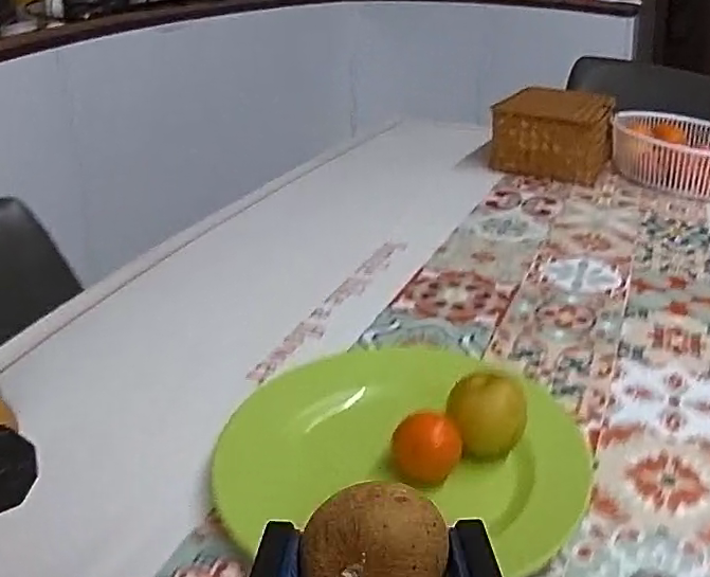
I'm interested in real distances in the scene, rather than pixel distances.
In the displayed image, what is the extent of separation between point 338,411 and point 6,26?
4.358 feet

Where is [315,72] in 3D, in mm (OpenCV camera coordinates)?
(-117, -643, 1867)

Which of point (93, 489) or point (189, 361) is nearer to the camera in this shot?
point (93, 489)

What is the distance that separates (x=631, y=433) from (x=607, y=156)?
2.128 ft

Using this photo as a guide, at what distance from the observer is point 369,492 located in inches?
4.25

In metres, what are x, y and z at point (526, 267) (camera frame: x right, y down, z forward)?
(0.168, -0.023, 0.628)

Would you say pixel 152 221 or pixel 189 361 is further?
pixel 152 221

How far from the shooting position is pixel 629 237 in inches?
27.47

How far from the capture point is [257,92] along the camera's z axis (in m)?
1.639

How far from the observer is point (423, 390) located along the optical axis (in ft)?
1.416

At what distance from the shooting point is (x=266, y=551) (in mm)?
103

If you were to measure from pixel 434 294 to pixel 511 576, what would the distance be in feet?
1.083

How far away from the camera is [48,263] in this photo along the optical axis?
0.630 m

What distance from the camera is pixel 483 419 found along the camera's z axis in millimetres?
357

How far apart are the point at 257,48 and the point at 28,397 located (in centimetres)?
133.5

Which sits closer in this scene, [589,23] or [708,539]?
[708,539]

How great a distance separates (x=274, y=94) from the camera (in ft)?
5.577

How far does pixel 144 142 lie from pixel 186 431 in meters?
1.035

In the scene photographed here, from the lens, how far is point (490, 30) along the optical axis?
185.1cm

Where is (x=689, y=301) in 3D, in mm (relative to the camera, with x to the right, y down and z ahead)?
(315, 6, 561)

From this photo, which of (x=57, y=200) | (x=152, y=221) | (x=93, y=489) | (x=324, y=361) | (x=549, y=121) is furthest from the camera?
(x=152, y=221)

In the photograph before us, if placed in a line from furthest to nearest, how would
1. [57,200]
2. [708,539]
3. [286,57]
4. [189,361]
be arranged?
[286,57]
[57,200]
[189,361]
[708,539]

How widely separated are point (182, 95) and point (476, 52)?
0.953 metres
